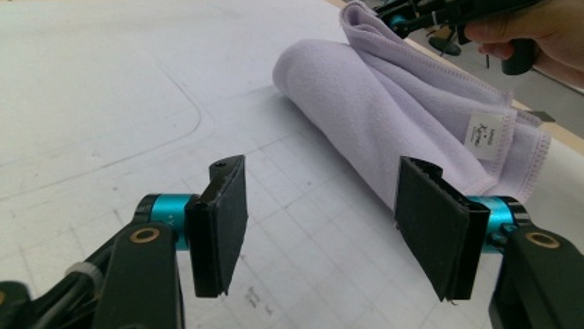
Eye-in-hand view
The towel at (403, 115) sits 20.7cm from the camera.
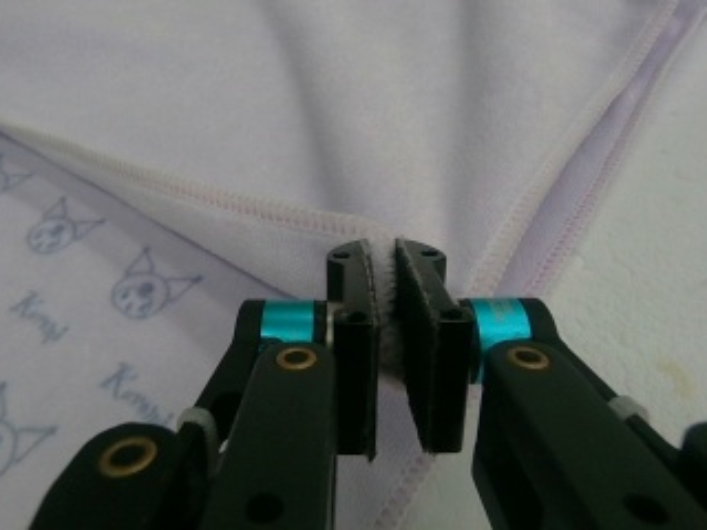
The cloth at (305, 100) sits 19.0cm from the camera.
